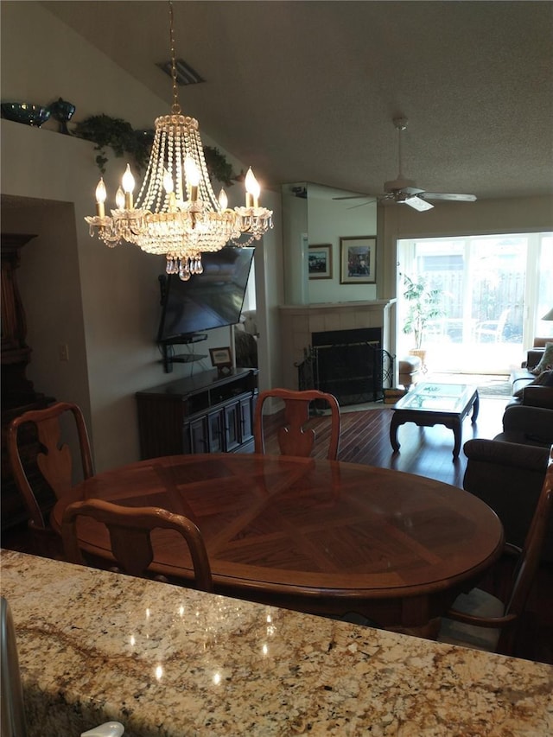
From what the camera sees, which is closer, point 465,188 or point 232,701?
point 232,701

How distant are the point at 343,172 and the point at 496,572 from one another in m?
4.62

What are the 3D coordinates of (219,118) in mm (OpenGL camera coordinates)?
(-496, 2188, -4941)

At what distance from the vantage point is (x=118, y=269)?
159 inches

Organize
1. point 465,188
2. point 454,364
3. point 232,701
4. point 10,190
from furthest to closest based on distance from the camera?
point 454,364
point 465,188
point 10,190
point 232,701

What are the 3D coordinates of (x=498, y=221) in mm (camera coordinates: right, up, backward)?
(2783, 1837, -7055)

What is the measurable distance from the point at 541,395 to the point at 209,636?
4.20 meters

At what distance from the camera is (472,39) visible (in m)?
3.47

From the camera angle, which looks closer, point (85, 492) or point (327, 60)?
point (85, 492)

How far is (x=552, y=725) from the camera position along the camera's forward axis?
2.22 feet

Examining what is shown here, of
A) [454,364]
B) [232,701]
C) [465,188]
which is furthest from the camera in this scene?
[454,364]

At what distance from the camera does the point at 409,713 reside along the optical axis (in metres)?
0.70

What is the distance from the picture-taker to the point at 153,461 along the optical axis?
263cm

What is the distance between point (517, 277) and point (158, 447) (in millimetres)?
6740

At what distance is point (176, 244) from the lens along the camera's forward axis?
2484mm

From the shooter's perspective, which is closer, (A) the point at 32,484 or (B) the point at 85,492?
(B) the point at 85,492

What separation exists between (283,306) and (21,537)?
411cm

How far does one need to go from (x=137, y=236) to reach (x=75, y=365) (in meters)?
1.64

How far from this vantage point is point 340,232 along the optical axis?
701 centimetres

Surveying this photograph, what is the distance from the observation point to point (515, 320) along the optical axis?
879cm

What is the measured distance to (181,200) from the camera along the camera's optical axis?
2.50m

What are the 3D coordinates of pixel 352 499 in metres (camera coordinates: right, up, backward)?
(0.28, -0.49, -2.12)

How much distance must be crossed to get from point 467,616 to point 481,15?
3.24 m
